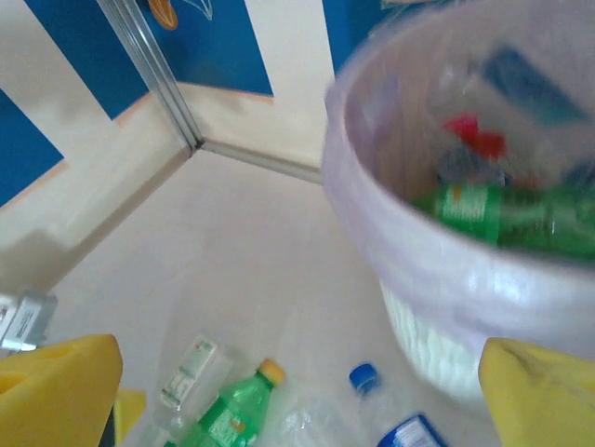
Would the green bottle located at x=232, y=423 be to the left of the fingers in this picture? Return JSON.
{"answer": true}
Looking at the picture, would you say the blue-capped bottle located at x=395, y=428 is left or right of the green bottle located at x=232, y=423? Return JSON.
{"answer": "right"}
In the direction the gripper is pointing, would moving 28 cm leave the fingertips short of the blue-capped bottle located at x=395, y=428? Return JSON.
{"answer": false}
